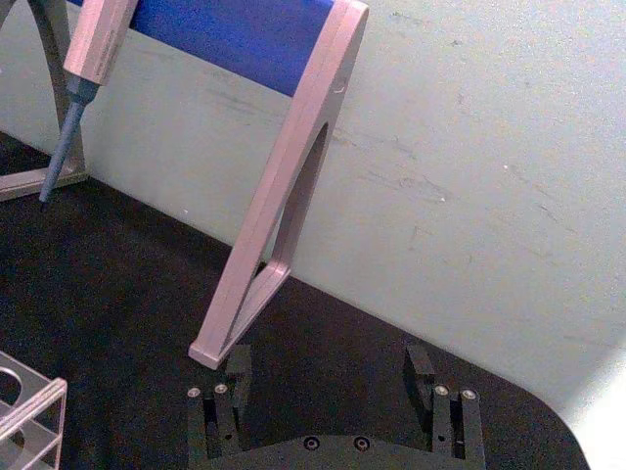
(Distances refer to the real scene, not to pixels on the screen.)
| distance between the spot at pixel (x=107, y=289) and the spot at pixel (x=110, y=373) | 9.1 cm. |
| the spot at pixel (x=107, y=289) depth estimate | 33.3 cm. |
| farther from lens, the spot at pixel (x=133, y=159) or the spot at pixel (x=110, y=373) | The spot at pixel (x=133, y=159). |
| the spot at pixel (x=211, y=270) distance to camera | 40.6 cm. |
